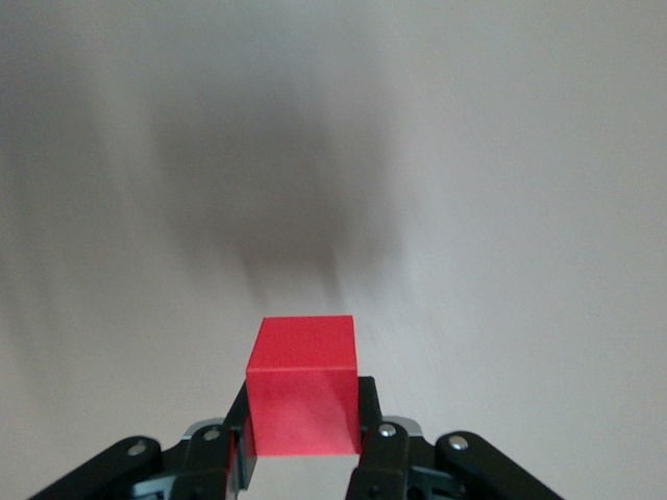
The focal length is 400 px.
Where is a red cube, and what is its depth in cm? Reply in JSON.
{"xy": [302, 382], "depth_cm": 12.4}
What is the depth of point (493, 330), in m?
0.230
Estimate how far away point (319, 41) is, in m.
0.210
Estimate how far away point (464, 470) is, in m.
0.097
